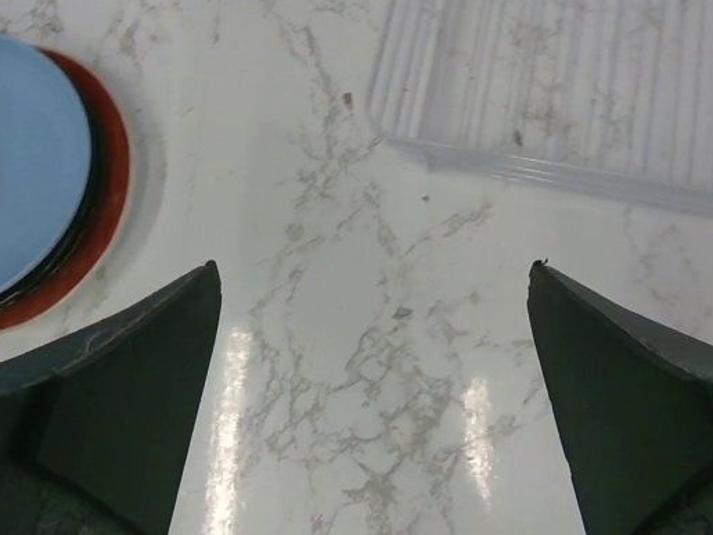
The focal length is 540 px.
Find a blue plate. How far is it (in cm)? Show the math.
Pixel: (14, 129)
Edge pixels: (15, 40), (15, 283)
Size in pixels = 283 - 40 = 243 px
Real size ≈ 16.9 cm
Depth = focal length * real size / size in pixels = 540 * 16.9 / 243 = 37.6 cm
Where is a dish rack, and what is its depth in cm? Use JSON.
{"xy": [605, 32], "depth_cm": 40.8}
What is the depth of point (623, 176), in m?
0.381
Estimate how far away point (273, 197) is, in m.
0.396
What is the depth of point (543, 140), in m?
0.392
